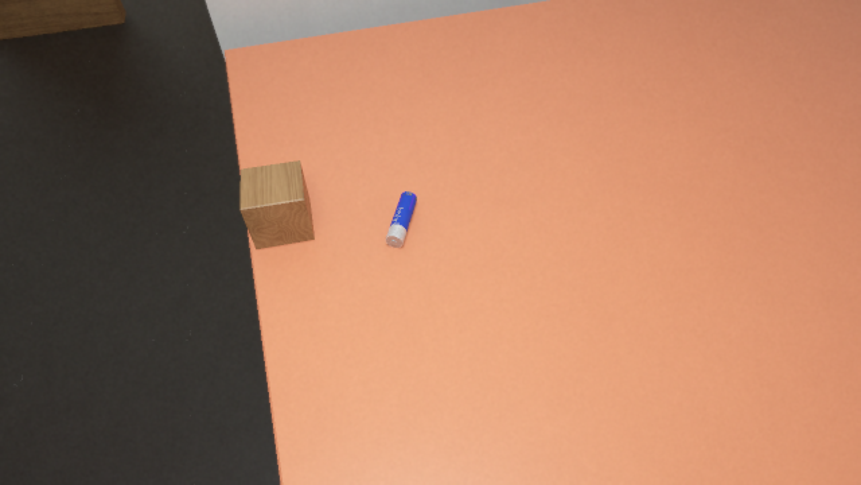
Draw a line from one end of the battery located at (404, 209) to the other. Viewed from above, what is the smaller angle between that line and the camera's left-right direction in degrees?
78
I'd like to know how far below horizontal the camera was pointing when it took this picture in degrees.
49
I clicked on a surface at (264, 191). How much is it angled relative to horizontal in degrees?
0
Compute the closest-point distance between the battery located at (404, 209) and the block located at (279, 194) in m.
0.07
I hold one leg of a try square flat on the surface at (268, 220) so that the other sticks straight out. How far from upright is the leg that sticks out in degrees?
90
